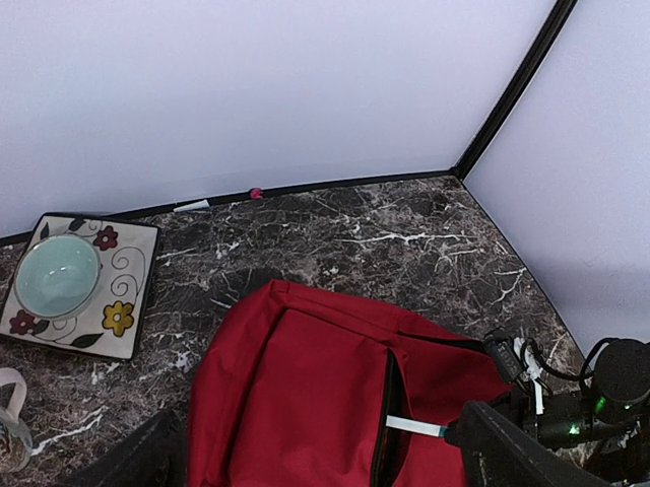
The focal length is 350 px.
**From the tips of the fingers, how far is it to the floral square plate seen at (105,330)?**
around 39.0cm

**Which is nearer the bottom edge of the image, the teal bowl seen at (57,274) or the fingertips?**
the fingertips

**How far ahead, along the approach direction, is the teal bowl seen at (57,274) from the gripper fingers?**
around 25.0cm

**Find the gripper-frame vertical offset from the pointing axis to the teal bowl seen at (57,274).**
down: 9.4cm

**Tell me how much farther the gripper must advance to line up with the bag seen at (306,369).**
around 23.6cm

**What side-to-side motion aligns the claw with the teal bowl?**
left: 33.6cm

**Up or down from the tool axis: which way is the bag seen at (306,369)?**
down

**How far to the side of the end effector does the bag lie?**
left: 1.5cm

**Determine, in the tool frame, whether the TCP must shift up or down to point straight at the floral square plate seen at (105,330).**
down

